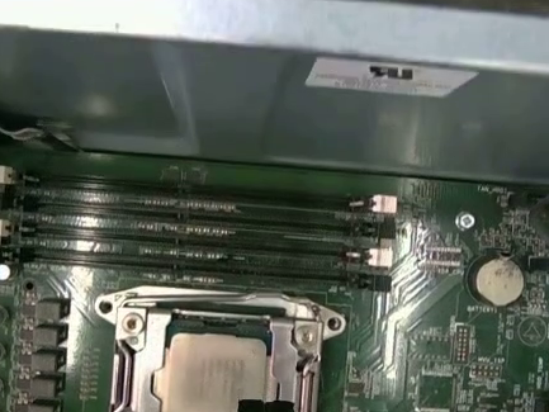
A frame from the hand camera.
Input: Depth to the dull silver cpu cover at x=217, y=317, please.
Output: It's roughly 20.1cm from the lens.
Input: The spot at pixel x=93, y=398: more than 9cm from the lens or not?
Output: yes
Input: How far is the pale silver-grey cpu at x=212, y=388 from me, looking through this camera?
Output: That's 19.4cm.
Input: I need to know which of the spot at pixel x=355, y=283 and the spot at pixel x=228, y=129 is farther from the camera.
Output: The spot at pixel x=355, y=283.
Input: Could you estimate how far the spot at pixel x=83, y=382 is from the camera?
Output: 19.6cm, roughly.
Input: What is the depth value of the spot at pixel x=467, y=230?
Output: Roughly 21.7cm.
